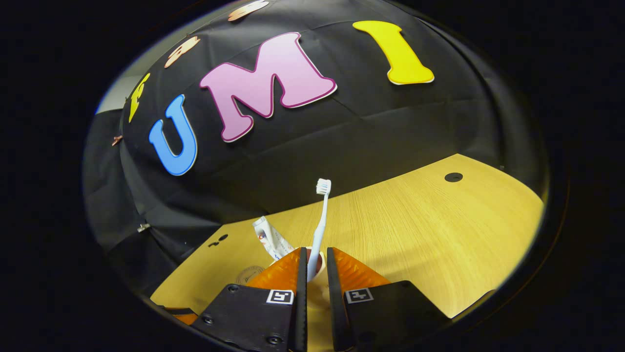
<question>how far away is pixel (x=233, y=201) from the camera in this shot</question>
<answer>56.3 cm</answer>
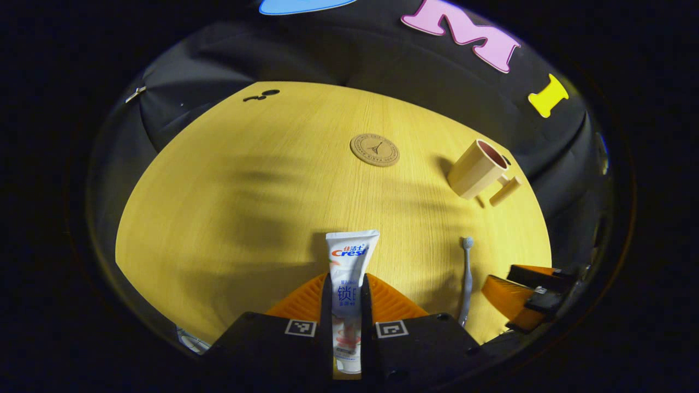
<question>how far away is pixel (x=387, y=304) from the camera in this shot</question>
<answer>8.9 cm</answer>
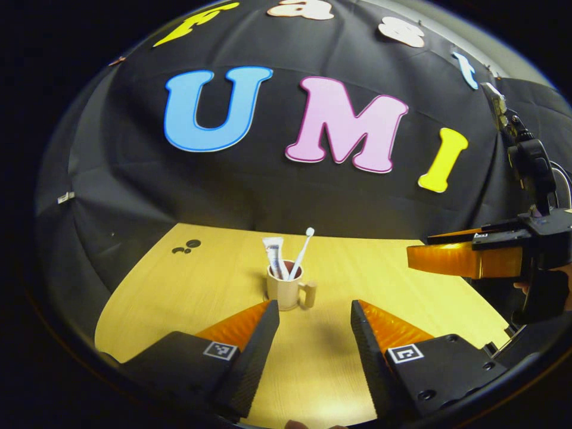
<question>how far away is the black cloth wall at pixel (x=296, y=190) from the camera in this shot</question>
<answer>62.7 cm</answer>
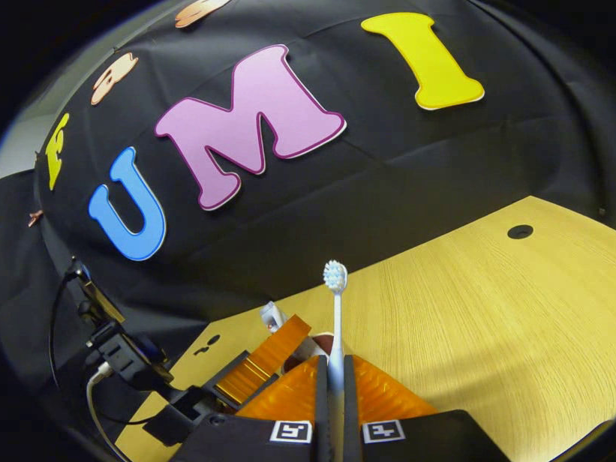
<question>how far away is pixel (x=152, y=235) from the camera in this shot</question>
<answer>56.6 cm</answer>
